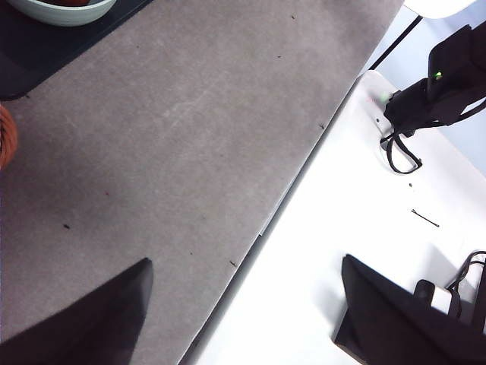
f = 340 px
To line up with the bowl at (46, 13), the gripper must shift left.
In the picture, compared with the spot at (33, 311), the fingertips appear higher.
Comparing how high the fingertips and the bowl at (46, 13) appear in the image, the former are lower.
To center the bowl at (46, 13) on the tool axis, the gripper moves 0.172 metres to the left and 0.103 metres up.
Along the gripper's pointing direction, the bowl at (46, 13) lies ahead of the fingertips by 0.219 metres.
